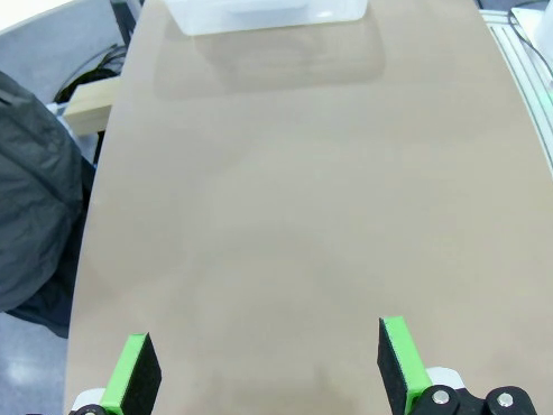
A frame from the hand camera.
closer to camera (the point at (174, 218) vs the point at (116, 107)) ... The point at (174, 218)
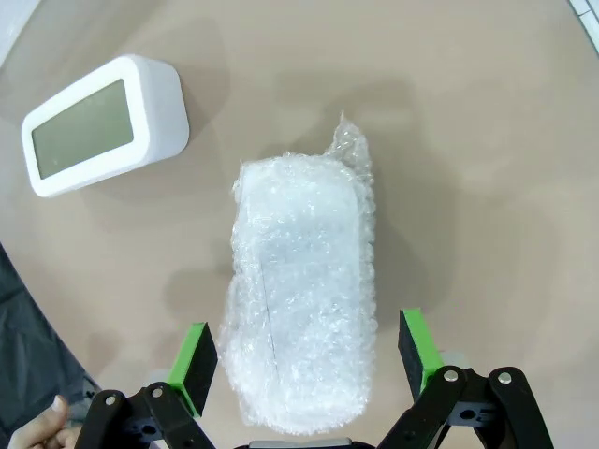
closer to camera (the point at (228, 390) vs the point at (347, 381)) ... The point at (347, 381)
